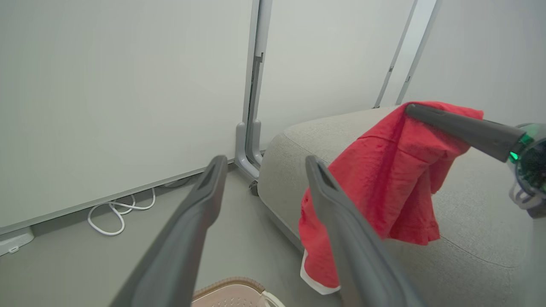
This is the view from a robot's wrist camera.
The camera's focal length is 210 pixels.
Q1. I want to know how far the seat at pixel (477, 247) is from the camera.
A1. 11.4 in

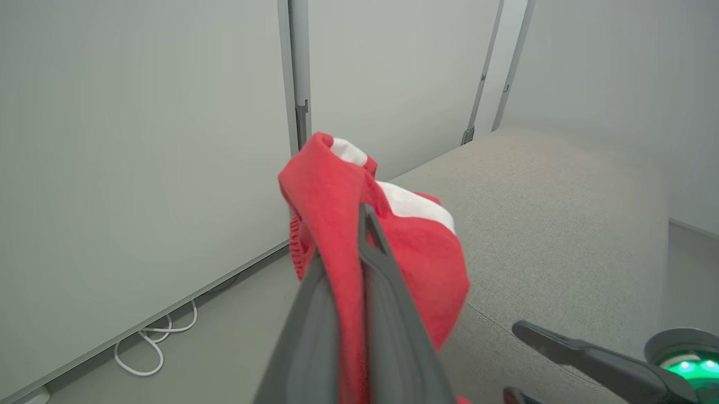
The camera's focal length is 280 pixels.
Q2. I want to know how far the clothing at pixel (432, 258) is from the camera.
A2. 3.8 in

